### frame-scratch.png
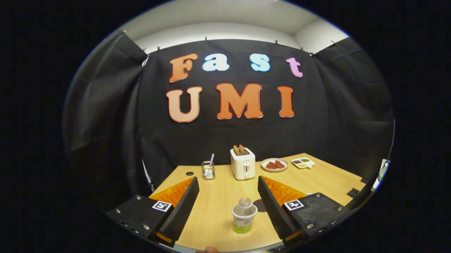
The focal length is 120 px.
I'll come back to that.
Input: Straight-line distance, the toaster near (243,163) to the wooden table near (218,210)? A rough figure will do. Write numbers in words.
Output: Thirty-one centimetres.
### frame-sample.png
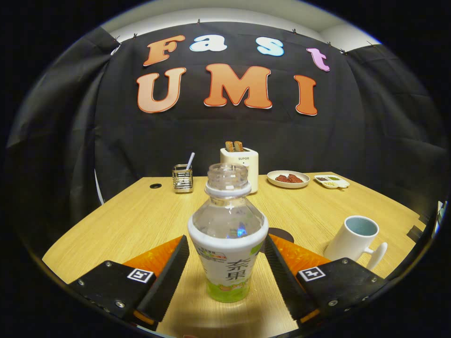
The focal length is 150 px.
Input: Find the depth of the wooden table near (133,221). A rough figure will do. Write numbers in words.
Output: Thirty-six centimetres.
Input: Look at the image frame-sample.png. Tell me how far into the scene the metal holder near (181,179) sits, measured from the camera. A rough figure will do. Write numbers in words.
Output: Fifty-five centimetres.
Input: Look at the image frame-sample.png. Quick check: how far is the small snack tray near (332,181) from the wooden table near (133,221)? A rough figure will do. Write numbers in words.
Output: Eighty-one centimetres.
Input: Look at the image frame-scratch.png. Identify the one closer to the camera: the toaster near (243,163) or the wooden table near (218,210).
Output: The wooden table.
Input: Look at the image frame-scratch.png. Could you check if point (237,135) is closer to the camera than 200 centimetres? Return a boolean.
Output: True
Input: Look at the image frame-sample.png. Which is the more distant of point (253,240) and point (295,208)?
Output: Point (295,208).
